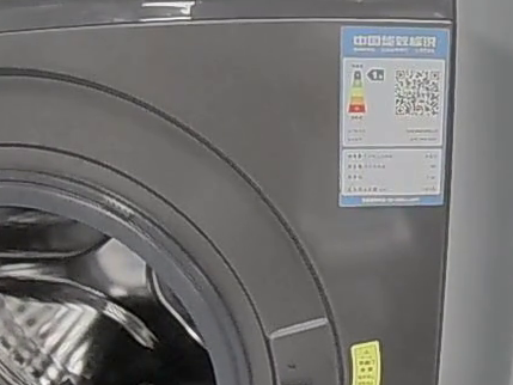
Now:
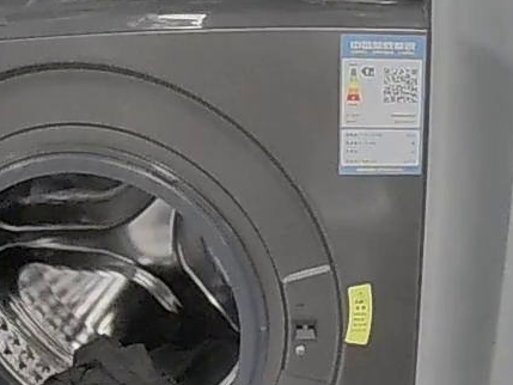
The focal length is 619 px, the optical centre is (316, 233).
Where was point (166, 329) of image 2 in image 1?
[145, 365]
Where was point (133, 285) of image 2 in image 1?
[105, 318]
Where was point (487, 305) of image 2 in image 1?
[502, 332]
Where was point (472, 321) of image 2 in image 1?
[486, 349]
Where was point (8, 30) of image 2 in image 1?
out of view
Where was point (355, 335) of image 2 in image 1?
out of view
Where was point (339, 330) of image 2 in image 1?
out of view
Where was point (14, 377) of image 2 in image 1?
out of view
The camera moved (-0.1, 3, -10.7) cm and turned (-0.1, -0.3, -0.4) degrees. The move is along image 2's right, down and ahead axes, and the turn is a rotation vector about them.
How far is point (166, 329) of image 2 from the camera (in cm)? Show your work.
Same point in image 1: (145, 365)
Lens distortion: too large to triangulate
Estimated depth ≈ 84.8 cm
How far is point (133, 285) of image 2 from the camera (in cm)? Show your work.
Same point in image 1: (105, 318)
Lens distortion: too large to triangulate
Estimated depth ≈ 83.5 cm
